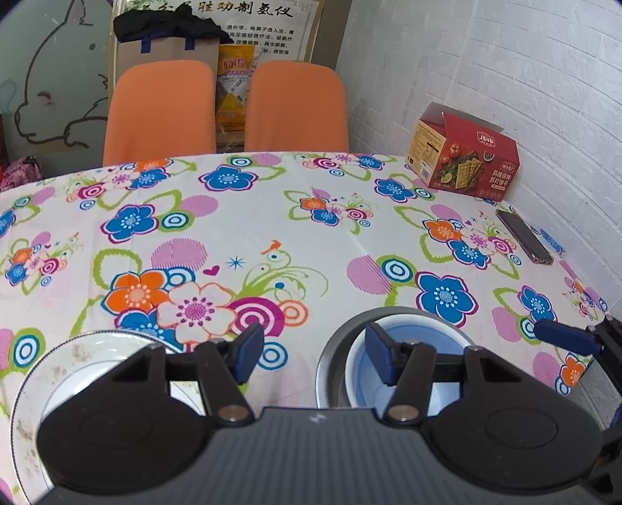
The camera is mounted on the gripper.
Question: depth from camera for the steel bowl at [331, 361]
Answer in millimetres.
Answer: approx. 179 mm

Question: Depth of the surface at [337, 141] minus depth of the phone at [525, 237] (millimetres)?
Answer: approx. 516 mm

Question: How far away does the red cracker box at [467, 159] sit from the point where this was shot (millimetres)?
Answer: approx. 498 mm

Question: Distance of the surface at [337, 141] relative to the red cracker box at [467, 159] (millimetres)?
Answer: approx. 576 mm

